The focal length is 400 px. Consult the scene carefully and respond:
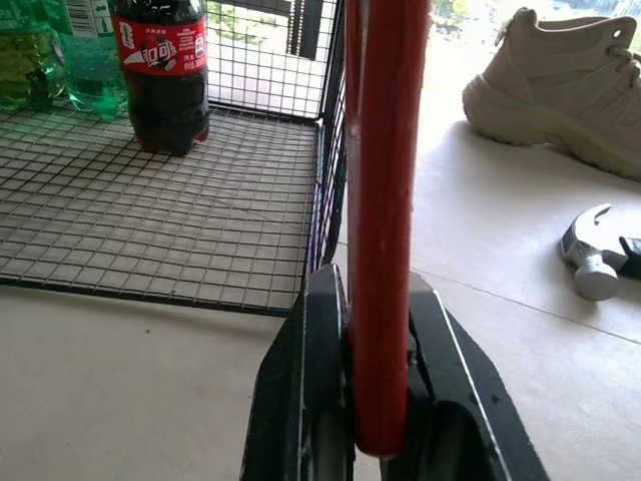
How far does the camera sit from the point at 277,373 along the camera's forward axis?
64 millimetres

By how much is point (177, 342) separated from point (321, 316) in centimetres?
13.1

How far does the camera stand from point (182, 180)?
0.28 metres

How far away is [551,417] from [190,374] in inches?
6.45

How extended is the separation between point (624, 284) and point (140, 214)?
12.72 inches

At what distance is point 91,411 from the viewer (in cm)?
15.1

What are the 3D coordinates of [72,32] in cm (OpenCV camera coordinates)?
(-17.7, -14.9, 28.0)

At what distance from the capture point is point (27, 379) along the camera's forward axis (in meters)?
0.16

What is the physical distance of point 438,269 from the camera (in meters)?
0.25

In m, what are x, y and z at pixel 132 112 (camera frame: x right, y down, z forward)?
(-0.133, -0.091, 0.281)

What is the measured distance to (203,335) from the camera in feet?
0.61

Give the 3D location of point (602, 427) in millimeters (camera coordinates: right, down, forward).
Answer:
(130, 86, 177)

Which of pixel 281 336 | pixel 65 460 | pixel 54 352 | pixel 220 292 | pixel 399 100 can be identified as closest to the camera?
pixel 399 100

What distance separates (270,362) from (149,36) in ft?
0.81

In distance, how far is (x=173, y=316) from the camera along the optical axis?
0.629ft

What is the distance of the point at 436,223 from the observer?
29.0cm

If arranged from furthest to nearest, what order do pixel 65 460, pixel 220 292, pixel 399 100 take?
1. pixel 220 292
2. pixel 65 460
3. pixel 399 100

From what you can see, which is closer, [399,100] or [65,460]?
[399,100]

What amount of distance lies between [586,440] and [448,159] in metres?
0.27

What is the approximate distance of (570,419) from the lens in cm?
17.8

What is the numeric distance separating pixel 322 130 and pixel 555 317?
0.821 ft

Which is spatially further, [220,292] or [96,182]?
[96,182]

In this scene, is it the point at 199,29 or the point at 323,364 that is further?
the point at 199,29
